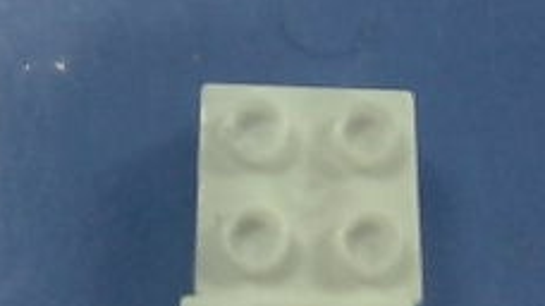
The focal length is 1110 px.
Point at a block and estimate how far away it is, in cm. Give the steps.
Pixel: (307, 170)
Endpoints: (200, 189), (417, 196)
Apparent size = √((417 - 200)² + (196 - 189)²) = 217 px
True size ≈ 3.1 cm
Depth = focal length × true size / apparent size = 1110 × 3.1 / 217 = 15.9 cm
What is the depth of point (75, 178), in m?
0.181
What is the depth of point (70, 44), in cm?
18.9
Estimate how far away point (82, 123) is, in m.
0.184
